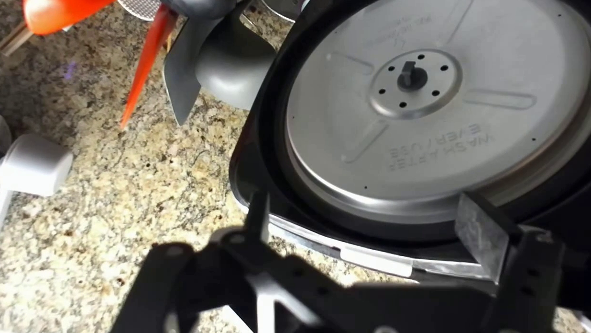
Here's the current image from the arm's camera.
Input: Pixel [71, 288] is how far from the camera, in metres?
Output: 0.386m or so.
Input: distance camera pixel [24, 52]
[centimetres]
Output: Roughly 41.0cm from the viewpoint.
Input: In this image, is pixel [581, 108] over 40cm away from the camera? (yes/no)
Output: no
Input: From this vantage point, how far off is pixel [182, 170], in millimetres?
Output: Depth: 418mm.
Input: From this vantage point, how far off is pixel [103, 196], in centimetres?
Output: Approximately 40.4cm.
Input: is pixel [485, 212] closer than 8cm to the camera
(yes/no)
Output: no
